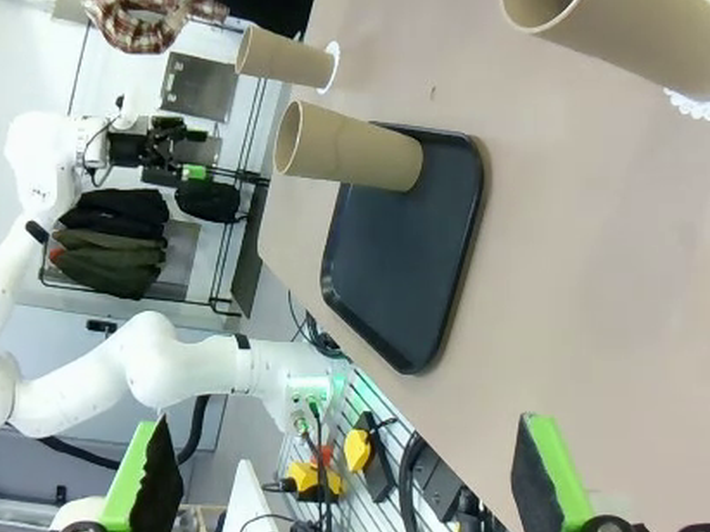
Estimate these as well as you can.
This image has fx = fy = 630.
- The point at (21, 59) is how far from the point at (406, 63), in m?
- Estimated: 4.002 m.
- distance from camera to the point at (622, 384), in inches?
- Close to 16.4 in.
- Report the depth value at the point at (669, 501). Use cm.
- 35.8 cm from the camera.
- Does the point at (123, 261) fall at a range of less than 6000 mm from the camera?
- yes
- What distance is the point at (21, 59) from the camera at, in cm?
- The depth is 378.1 cm.
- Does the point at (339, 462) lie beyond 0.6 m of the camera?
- yes
